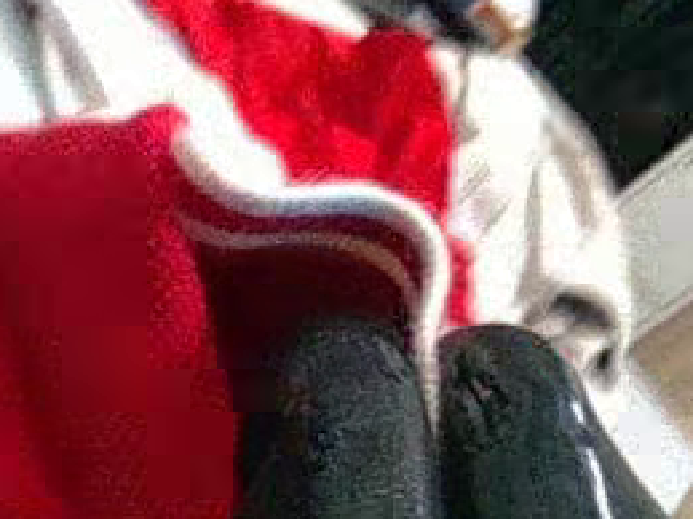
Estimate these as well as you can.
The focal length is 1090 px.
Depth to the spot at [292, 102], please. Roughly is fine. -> Approximately 74 cm.
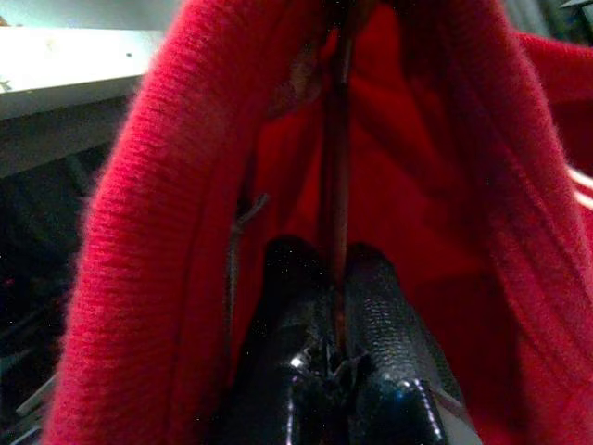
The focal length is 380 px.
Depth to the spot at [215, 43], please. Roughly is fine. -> Approximately 6 cm.
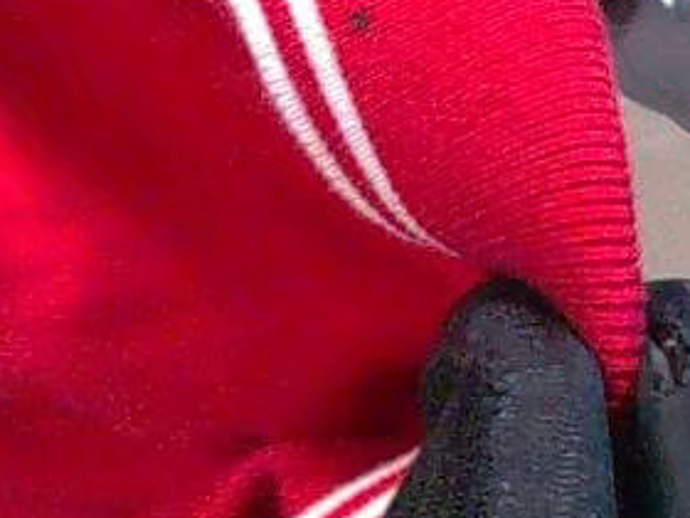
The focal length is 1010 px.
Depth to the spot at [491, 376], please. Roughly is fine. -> Approximately 7 cm.
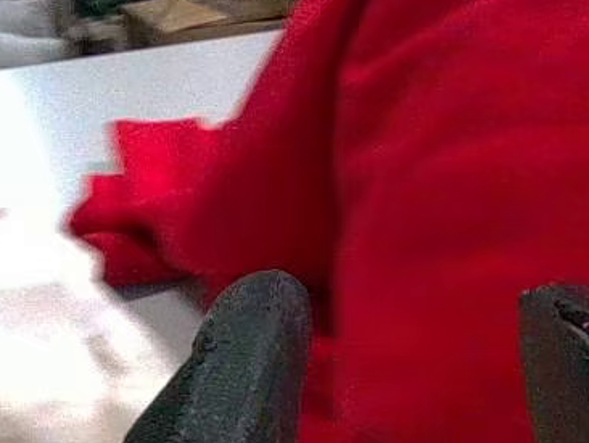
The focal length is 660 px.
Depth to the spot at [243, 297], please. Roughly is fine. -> Approximately 9 cm.
